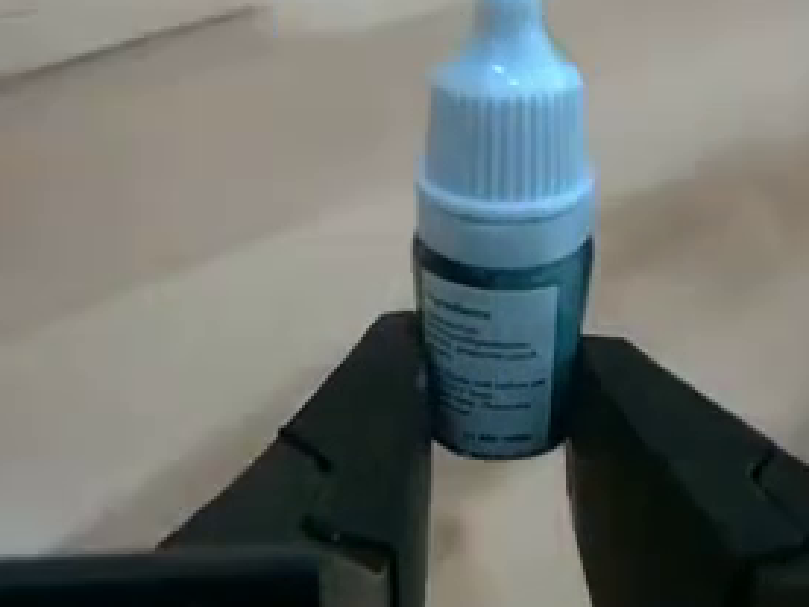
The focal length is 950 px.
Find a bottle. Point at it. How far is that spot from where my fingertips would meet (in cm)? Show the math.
Where the fingertips would meet: at (509, 365), depth ≈ 11.0 cm
Bottle: at (508, 186), depth ≈ 8.5 cm
Ahead = object depth − fingertip depth = 8.5 − 11.0 = -2.5 cm
Right of the fingertips ≈ -0.2 cm
Down from the fingertips ≈ -2.0 cm
Distance = √(ahead² + right² + down²) = √((-2.5)² + (-0.2)² + (-2.0)²) = 3.2 cm
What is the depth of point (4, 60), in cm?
21.5
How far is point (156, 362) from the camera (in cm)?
22.2
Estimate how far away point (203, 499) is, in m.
0.222
